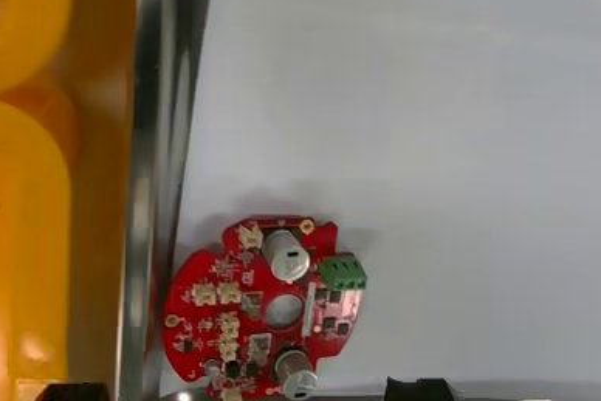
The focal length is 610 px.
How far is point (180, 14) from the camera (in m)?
0.22
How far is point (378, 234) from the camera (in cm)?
27.4
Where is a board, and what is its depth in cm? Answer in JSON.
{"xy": [268, 330], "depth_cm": 27.1}
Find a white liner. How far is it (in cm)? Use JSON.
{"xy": [437, 129], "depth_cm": 26.4}
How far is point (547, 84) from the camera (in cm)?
26.7
